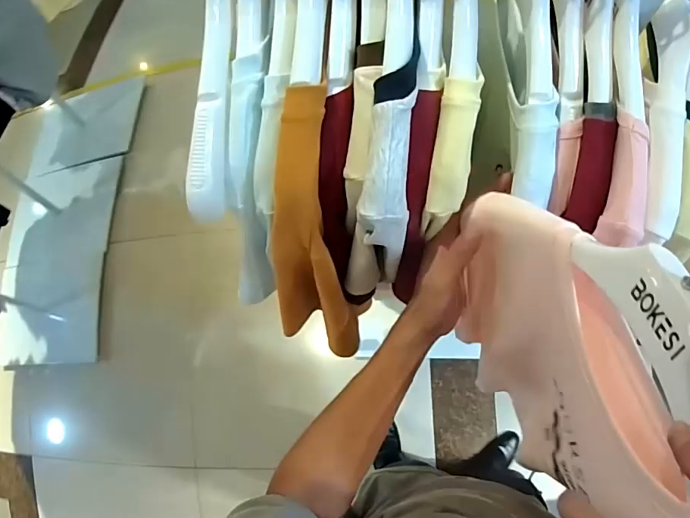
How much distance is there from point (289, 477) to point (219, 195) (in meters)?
0.255

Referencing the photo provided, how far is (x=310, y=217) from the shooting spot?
1.169ft

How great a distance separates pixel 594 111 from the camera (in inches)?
12.66

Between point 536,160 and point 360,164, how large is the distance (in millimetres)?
139

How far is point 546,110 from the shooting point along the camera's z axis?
330 mm

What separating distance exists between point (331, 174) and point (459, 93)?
0.118 metres

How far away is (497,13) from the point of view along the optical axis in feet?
1.354

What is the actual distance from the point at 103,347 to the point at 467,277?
1667 mm

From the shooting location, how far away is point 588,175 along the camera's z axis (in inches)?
13.29

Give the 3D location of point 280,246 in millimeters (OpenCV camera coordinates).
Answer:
(-53, -11, 377)

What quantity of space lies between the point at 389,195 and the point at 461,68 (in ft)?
0.378

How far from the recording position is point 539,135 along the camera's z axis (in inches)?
13.20

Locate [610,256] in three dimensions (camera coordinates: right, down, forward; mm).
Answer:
(153, -5, 241)

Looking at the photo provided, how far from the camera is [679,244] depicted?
12.84 inches

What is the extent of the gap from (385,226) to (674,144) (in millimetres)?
249

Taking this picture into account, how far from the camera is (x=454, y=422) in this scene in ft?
4.695

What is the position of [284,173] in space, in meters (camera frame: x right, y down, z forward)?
(-0.046, -0.063, 0.340)

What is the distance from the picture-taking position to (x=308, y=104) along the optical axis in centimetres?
33.5
